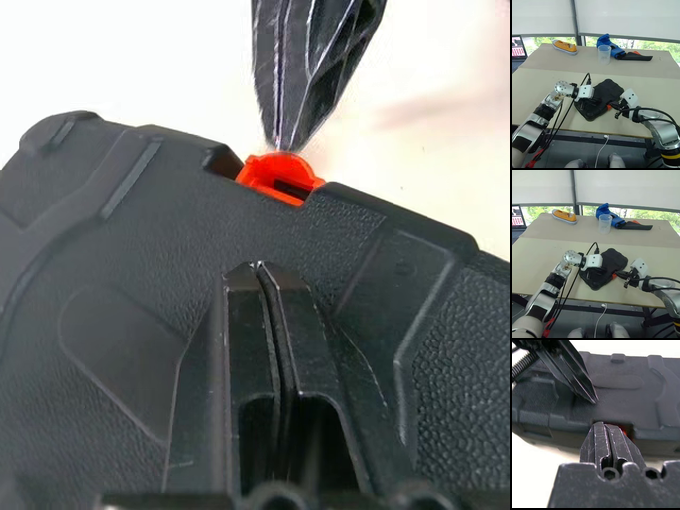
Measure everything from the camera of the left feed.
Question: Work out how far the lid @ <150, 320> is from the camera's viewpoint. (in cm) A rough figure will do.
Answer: 11

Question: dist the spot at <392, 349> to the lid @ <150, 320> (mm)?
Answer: 60

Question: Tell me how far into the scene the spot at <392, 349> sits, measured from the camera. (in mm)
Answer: 94

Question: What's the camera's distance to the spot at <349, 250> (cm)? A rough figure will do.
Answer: 11

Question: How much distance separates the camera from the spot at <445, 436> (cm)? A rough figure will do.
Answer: 8

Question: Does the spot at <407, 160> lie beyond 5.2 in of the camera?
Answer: yes

